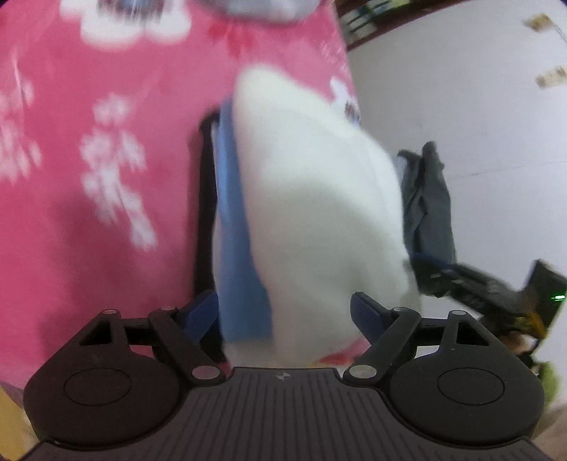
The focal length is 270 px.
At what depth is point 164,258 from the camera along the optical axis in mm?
308

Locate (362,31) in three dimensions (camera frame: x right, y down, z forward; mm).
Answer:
(858, -2331, 2302)

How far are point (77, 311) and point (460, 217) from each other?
4.630 feet

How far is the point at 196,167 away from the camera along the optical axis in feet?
1.210

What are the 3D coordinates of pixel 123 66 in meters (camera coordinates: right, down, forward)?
(-0.252, -0.265, 0.296)

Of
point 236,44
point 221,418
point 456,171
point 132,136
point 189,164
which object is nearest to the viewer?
point 221,418

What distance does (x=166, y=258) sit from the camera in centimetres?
30.9

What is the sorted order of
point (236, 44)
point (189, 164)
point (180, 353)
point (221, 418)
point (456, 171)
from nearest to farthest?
1. point (221, 418)
2. point (180, 353)
3. point (189, 164)
4. point (236, 44)
5. point (456, 171)

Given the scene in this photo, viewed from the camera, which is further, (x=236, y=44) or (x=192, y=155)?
(x=236, y=44)

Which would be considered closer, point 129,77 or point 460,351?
point 460,351

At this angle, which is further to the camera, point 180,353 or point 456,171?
point 456,171

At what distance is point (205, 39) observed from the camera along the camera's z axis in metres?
0.422

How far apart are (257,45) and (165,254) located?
53.5 centimetres

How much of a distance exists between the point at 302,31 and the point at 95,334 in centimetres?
92.4

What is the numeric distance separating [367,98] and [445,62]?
61.0cm

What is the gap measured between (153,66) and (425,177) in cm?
50.9

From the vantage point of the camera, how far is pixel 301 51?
0.652 meters

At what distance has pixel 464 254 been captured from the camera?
108.5cm

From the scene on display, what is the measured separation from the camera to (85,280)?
234 mm

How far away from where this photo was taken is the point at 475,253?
1.043 meters

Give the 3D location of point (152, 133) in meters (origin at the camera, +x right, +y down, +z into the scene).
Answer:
(-0.187, -0.145, 0.325)

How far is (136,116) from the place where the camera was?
12.18 inches

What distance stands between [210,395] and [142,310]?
271mm
